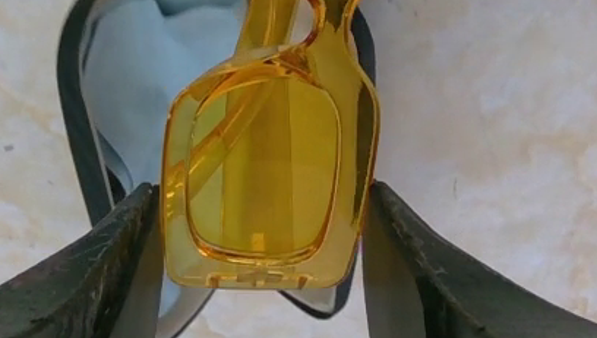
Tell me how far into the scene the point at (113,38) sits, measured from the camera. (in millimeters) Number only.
173
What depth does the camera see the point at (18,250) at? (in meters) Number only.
0.276
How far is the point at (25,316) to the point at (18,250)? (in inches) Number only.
8.7
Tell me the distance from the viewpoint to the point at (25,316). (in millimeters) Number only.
74
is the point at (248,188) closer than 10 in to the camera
yes
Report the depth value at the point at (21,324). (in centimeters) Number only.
7.0
